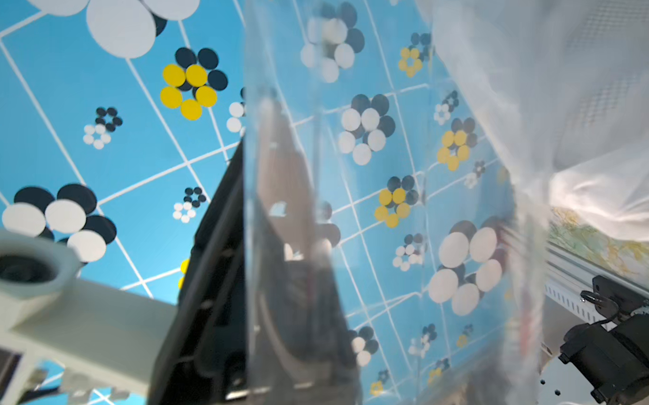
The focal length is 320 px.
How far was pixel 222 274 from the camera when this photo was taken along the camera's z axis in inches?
4.24

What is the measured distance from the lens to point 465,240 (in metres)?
0.075

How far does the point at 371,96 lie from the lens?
0.085m

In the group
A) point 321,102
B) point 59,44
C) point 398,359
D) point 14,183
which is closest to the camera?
point 398,359

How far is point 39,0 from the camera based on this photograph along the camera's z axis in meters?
0.454

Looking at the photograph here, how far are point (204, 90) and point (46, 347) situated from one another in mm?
421

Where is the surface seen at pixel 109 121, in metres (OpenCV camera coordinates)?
(-0.293, -0.105, 0.492)

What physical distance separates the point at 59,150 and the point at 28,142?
0.119 ft

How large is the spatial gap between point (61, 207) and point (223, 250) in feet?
1.748

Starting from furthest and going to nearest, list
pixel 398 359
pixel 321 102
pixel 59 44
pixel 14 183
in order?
pixel 14 183 > pixel 59 44 > pixel 321 102 > pixel 398 359

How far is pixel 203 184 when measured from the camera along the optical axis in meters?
0.527

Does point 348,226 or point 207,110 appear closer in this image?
point 348,226

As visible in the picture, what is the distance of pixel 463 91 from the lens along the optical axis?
0.086 meters

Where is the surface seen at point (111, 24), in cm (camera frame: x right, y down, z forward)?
(-27.1, -21.4, 46.1)

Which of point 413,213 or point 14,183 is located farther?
point 14,183

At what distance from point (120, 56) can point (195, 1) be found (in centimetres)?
12.1

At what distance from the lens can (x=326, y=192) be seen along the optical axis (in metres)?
0.074

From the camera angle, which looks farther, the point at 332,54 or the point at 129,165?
the point at 129,165

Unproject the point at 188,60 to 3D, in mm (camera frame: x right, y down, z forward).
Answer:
(-185, -185, 482)

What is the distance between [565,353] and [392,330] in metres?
0.440

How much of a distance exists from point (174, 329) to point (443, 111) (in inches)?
4.02

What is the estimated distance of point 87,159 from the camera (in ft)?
1.649

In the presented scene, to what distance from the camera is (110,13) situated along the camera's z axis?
458mm
